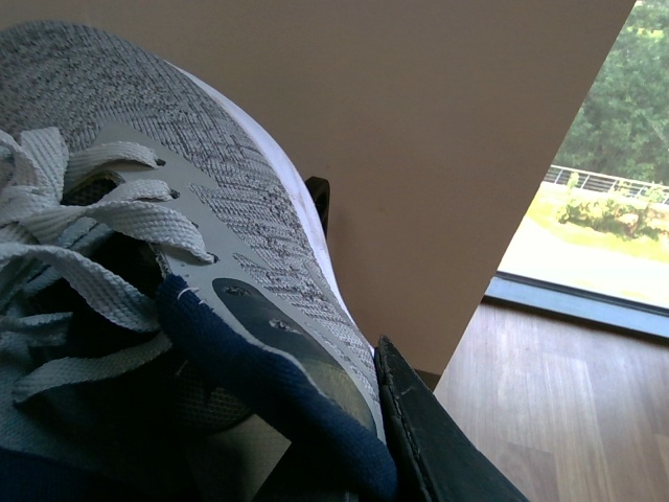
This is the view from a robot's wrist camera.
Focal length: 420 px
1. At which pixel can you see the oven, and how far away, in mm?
I can't tell, because I don't see any oven.
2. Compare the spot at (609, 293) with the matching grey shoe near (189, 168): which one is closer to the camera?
Looks like the matching grey shoe near (189, 168).
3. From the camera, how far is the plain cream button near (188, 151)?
This photo doesn't show any plain cream button.
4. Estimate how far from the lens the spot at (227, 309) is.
It's about 69 millimetres away.
